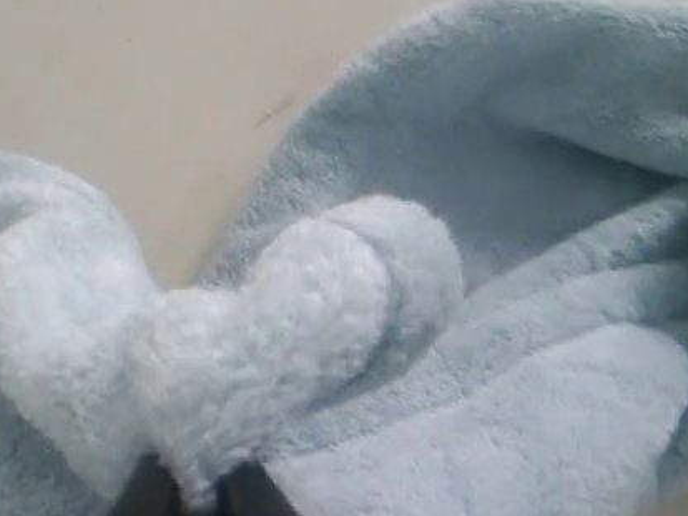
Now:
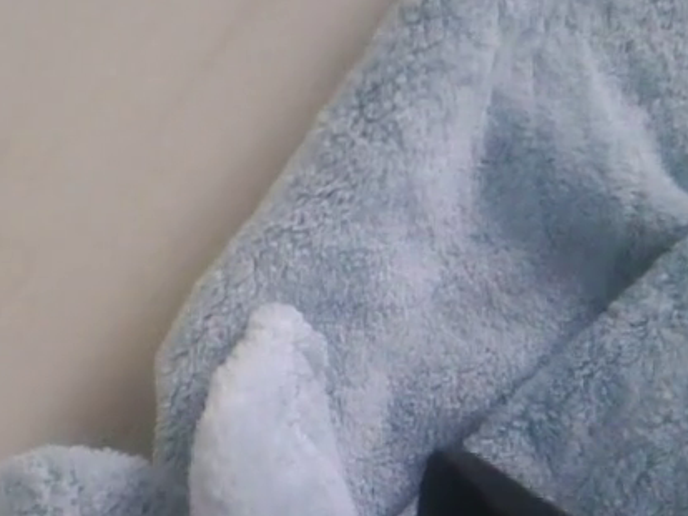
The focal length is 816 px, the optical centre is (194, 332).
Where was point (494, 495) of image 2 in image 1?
on the gripper
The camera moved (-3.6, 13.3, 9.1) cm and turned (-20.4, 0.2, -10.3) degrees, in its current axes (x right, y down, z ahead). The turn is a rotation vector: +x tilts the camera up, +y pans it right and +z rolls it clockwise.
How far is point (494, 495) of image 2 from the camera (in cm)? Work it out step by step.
Same point in image 1: it moves with the camera, so can't triangulate
Depth by eye ≈ 10.1 cm
